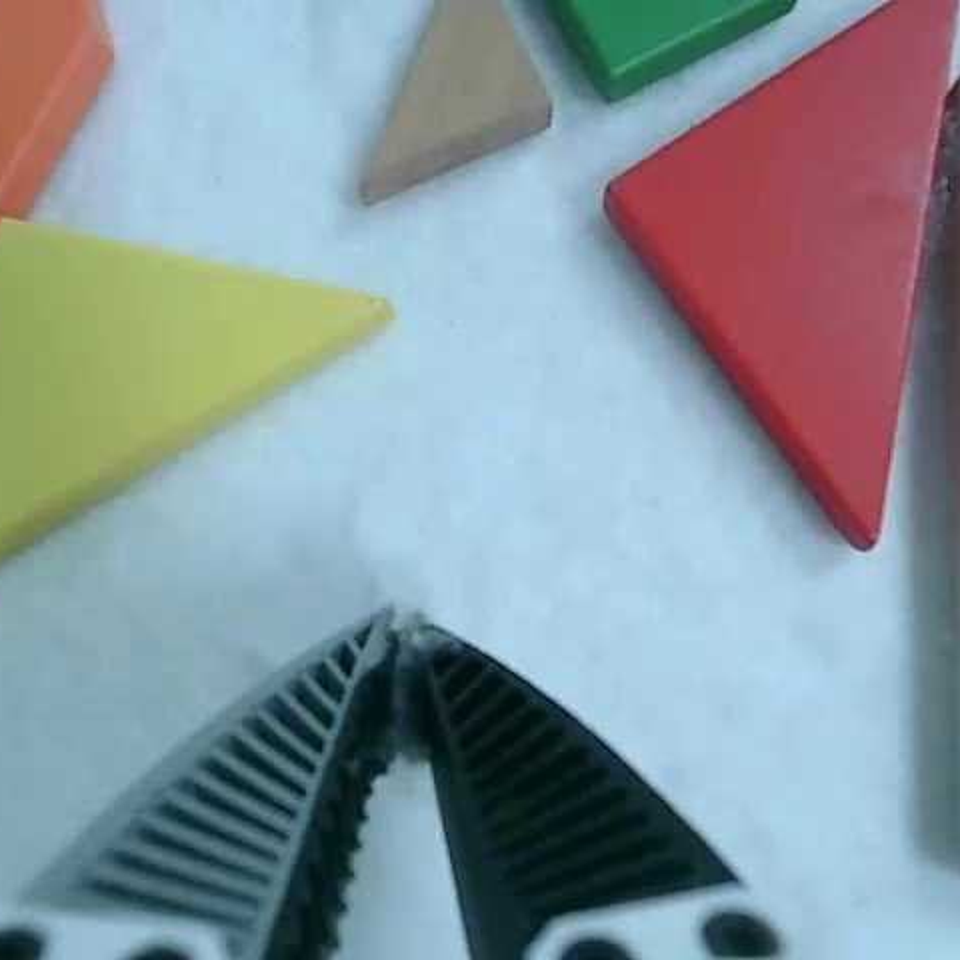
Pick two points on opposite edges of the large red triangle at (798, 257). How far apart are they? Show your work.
Physical size: about 4.3 cm
Endpoints: (619, 230), (919, 276)
Size in the image = sqrt((919 - 619)^2 + (276 - 230)^2) = 304 px
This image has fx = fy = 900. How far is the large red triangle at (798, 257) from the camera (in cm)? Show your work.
Distance = focal length * physical size / size in the image = 900 * 4.3 / 304 = 12.7 cm
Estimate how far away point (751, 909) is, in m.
0.076
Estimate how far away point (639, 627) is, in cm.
13.1
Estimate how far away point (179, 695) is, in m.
0.139
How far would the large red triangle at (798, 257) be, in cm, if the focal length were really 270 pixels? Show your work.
Distance = focal length * physical size / size in the image = 270 * 4.3 / 304 = 3.8 cm
